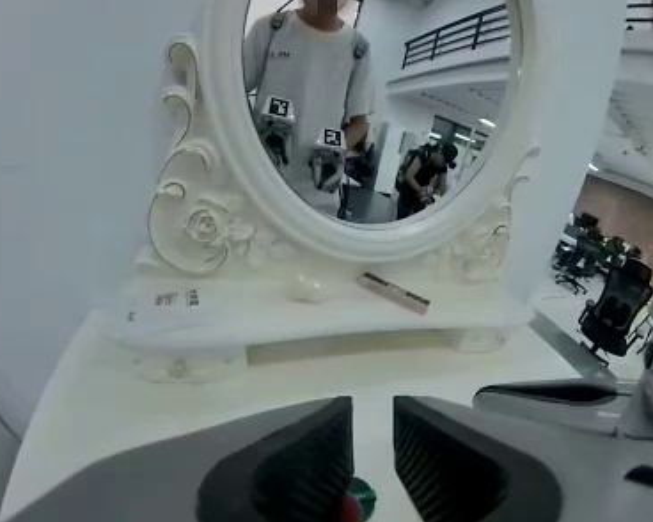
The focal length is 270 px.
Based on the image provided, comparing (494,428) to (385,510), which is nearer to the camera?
(494,428)

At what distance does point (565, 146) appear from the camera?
44.9cm

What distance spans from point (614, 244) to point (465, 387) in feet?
17.838

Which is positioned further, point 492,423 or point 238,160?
point 238,160

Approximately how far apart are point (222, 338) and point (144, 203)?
8.52 inches

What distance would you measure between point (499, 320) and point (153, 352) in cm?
54.8

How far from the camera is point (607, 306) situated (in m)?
1.782

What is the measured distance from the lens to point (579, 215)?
12.078ft

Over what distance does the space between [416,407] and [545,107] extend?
23.53 inches

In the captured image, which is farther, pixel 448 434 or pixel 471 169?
pixel 471 169

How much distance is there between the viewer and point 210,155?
32.6 centimetres

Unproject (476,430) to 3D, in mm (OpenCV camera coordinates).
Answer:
(42, 49, 61)

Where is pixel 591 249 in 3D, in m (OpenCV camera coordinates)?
(4.247, -0.226, 3.079)

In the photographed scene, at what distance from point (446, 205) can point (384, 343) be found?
0.283 metres

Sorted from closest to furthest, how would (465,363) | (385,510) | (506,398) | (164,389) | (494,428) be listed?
(494,428) → (506,398) → (385,510) → (164,389) → (465,363)

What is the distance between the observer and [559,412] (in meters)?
0.097

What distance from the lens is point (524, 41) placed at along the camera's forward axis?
1.036 ft

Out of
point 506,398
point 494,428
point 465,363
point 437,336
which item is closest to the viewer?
point 494,428

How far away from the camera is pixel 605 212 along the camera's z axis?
329.8 cm

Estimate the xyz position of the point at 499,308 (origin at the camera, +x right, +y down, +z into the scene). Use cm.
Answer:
(34.6, 9.5, 46.5)

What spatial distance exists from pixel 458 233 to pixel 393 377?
0.928ft

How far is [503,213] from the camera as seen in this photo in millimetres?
460

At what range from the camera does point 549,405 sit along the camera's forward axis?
0.106m
